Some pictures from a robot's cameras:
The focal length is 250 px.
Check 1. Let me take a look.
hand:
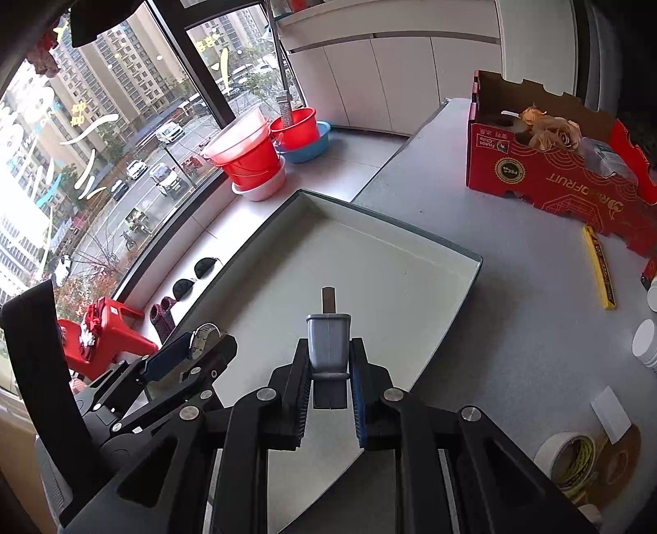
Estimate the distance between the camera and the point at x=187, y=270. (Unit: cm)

118 centimeters

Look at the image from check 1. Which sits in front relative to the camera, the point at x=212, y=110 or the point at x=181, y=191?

the point at x=212, y=110

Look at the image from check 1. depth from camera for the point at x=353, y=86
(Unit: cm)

101 centimeters

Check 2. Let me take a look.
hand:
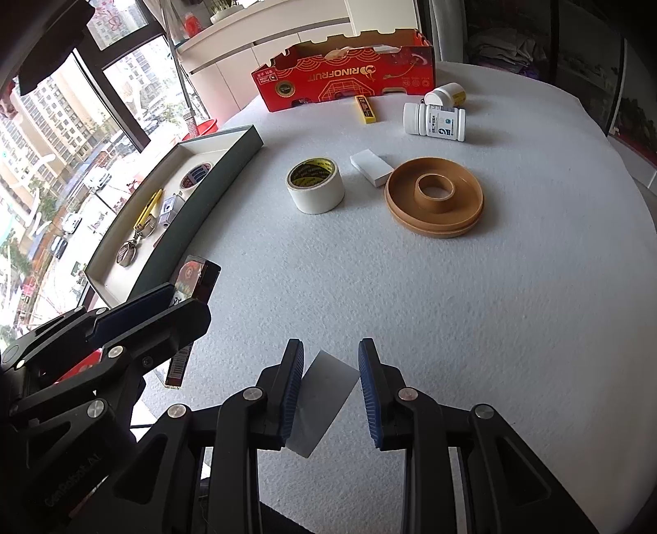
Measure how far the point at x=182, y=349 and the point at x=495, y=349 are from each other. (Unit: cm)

18 centimeters

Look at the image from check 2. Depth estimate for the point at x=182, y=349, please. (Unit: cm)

10 centimeters

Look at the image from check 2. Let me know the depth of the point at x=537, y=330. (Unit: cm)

13 centimeters

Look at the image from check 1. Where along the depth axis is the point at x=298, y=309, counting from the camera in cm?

23 centimeters

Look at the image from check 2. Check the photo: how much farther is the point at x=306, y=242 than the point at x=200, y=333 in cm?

10 centimeters

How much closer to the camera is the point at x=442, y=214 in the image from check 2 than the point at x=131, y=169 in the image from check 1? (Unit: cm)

74 centimeters

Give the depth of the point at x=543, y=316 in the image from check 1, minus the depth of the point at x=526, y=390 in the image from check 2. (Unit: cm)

4 centimeters

